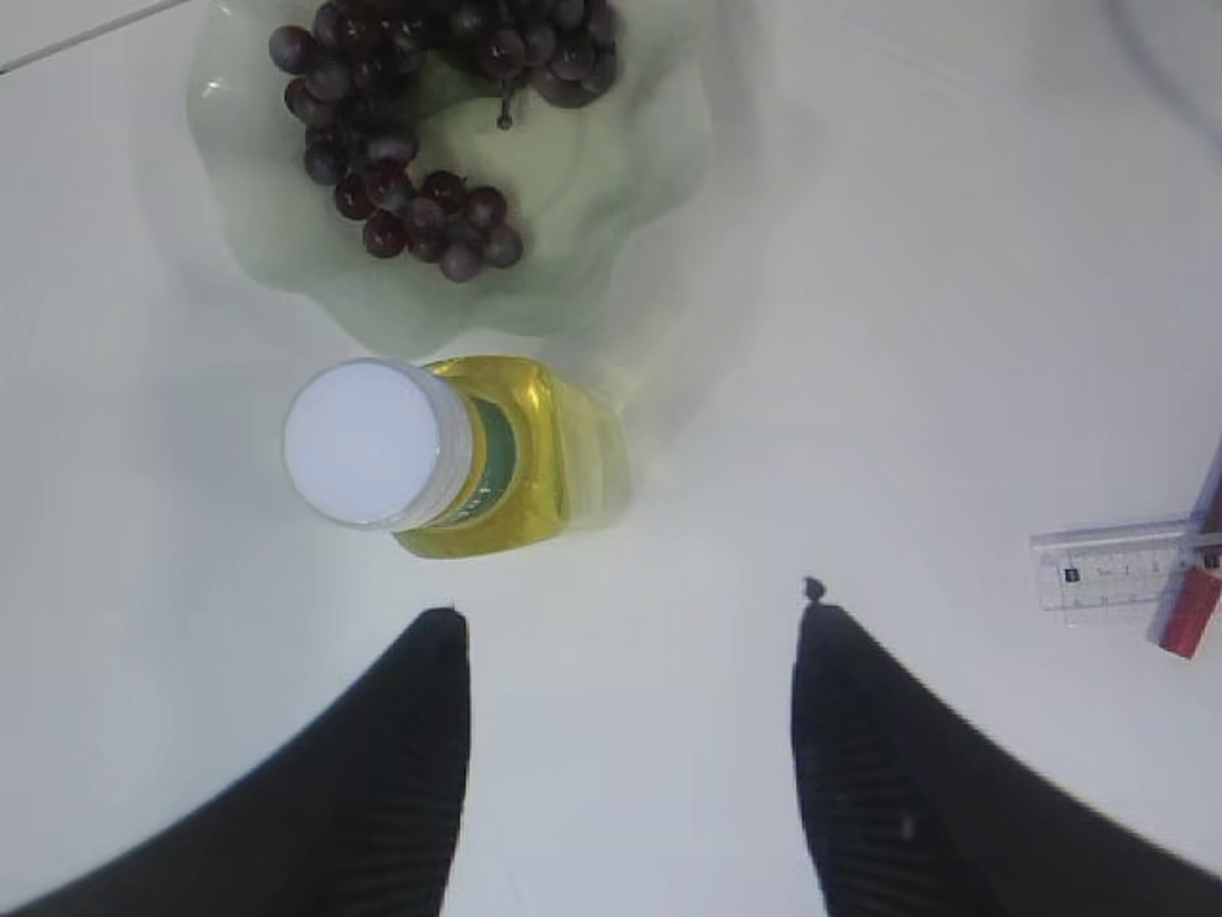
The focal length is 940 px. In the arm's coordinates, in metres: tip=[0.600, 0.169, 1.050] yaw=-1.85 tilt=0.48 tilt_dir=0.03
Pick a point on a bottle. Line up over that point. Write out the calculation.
Bottle: at (468, 457)
Where the gripper would land: (725, 562)
Offset right in the picture ≈ -0.055 m
Offset up in the picture ≈ 0.034 m
Picture right, in the arm's axes = (cos(yaw), sin(yaw)) = (cos(-1.85), sin(-1.85)) = (-0.276, -0.961)
Picture up, in the arm's axes = (-sin(yaw), cos(yaw)) = (0.961, -0.276)
Move = offset right * picture right + offset up * picture up = -0.055 * (-0.276, -0.961) + 0.034 * (0.961, -0.276) = (0.048, 0.043) m
Goal = tip + move = (0.600, 0.169) + (0.048, 0.043) = (0.648, 0.212) m
Distance to move = sqrt(0.048^2 + 0.043^2) = 0.064 m
Lined up to begin with (within 0.02 m)? 0.064 >= 0.02, so no
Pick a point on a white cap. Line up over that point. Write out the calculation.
White cap: at (379, 438)
Where the gripper would land: (725, 562)
Offset right in the picture ≈ -0.070 m
Offset up in the picture ≈ 0.038 m
Picture right, in the arm's axes = (cos(yaw), sin(yaw)) = (cos(-1.85), sin(-1.85)) = (-0.276, -0.961)
Picture up, in the arm's axes = (-sin(yaw), cos(yaw)) = (0.961, -0.276)
Move = offset right * picture right + offset up * picture up = -0.070 * (-0.276, -0.961) + 0.038 * (0.961, -0.276) = (0.056, 0.057) m
Goal = tip + move = (0.600, 0.169) + (0.056, 0.057) = (0.656, 0.226) m
Distance to move = sqrt(0.056^2 + 0.057^2) = 0.080 m
Lined up to begin with (within 0.02 m)? 0.080 >= 0.02, so no
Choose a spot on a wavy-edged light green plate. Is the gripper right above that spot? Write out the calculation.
Wavy-edged light green plate: at (596, 170)
Where the gripper would land: (725, 562)
Offset right in the picture ≈ -0.057 m
Offset up in the picture ≈ 0.174 m
Picture right, in the arm's axes = (cos(yaw), sin(yaw)) = (cos(-1.85), sin(-1.85)) = (-0.276, -0.961)
Picture up, in the arm's axes = (-sin(yaw), cos(yaw)) = (0.961, -0.276)
Move = offset right * picture right + offset up * picture up = -0.057 * (-0.276, -0.961) + 0.174 * (0.961, -0.276) = (0.183, 0.007) m
Goal = tip + move = (0.600, 0.169) + (0.183, 0.007) = (0.783, 0.176) m
Distance to move = sqrt(0.183^2 + 0.007^2) = 0.183 m
Lined up (within 0.02 m)? 0.183 >= 0.02, so no
